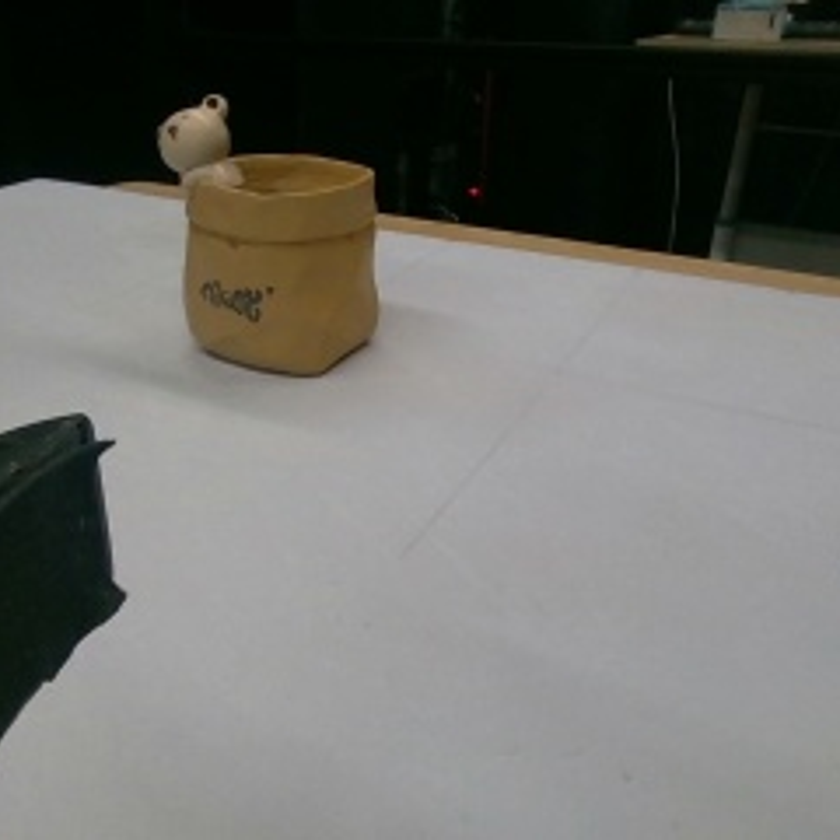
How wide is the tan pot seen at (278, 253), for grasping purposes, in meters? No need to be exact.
Best guess: 0.08 meters.

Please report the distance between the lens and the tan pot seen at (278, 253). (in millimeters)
295 millimeters, roughly.

